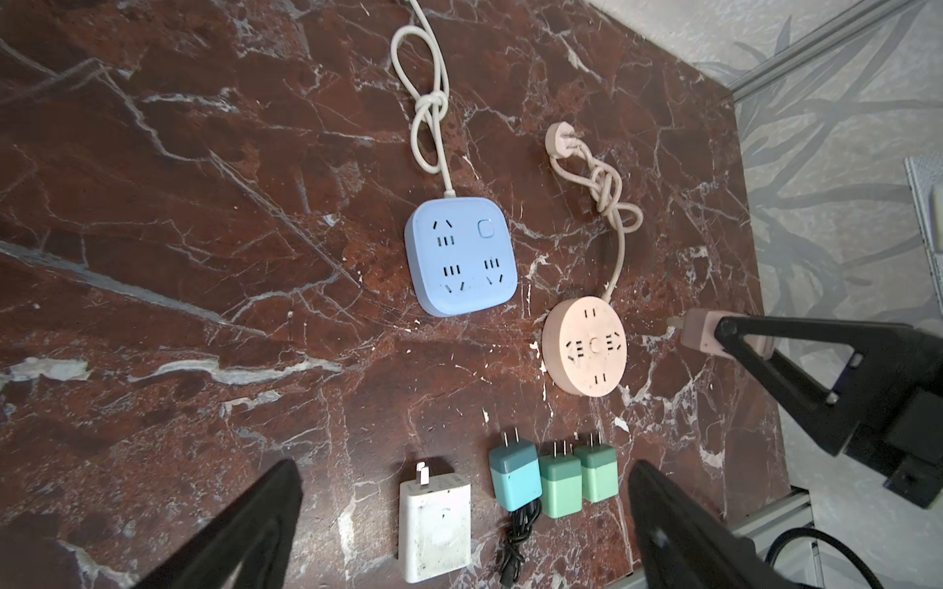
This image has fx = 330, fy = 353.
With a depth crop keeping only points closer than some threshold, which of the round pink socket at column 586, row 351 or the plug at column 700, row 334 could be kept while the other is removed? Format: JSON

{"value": "the plug"}

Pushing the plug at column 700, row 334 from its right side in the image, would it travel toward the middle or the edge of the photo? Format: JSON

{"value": "the middle"}

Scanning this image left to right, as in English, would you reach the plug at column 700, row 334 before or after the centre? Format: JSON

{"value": "after"}

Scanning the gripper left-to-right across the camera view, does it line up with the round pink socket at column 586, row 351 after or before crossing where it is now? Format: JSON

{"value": "after"}

